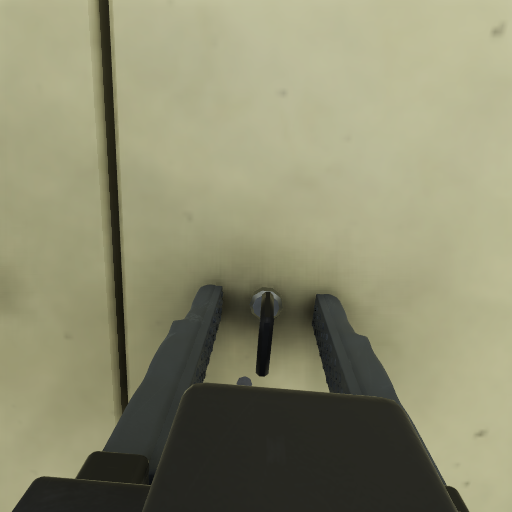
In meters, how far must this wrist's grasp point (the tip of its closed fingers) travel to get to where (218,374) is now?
0.049

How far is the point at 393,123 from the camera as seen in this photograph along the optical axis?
0.140 metres

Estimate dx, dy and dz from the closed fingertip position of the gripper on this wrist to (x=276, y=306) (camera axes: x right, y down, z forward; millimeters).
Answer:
(4, 0, -6)

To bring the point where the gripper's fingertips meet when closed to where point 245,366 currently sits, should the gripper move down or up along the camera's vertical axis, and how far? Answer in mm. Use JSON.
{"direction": "down", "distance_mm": 34}

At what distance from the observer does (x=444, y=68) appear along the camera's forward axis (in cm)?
13.3

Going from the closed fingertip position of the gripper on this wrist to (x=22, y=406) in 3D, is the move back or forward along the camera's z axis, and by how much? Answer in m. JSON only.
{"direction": "forward", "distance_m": 0.027}

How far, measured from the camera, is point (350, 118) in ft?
0.460

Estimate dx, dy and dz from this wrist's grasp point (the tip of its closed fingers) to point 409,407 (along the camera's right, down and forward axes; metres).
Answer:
(0.077, 0.057, 0.015)

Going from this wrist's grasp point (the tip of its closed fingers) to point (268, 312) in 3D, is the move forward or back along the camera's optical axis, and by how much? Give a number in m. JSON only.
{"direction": "back", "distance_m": 0.039}

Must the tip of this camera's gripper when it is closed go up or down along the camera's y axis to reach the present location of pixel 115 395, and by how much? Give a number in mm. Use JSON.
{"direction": "down", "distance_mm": 54}

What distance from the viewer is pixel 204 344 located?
117mm

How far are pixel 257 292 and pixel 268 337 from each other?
3.9 cm

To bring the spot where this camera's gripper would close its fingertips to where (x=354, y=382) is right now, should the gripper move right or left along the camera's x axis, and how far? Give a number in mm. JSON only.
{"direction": "right", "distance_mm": 24}

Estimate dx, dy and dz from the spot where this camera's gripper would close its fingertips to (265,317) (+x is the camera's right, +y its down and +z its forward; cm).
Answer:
(-0.2, -0.2, -4.2)

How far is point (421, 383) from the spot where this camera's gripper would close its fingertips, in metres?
0.092

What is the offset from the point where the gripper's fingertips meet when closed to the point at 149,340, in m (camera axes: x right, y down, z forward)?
(-0.061, 0.020, 0.010)

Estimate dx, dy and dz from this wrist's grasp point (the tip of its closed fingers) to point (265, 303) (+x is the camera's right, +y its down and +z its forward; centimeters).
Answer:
(-0.2, -0.5, -3.2)

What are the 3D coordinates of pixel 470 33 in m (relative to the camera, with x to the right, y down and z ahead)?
(0.082, -0.085, 0.129)
